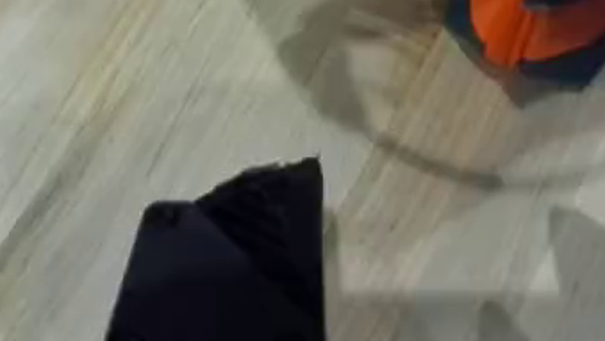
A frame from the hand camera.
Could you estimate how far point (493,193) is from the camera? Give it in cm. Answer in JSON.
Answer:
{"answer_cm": 29.9}
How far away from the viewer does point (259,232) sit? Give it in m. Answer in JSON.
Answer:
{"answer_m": 0.120}
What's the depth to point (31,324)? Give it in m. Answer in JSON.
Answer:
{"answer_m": 0.316}
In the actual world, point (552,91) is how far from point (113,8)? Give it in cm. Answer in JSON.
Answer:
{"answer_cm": 23.2}
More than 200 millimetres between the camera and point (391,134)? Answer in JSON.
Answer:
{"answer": true}
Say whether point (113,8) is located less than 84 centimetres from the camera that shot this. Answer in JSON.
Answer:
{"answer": true}
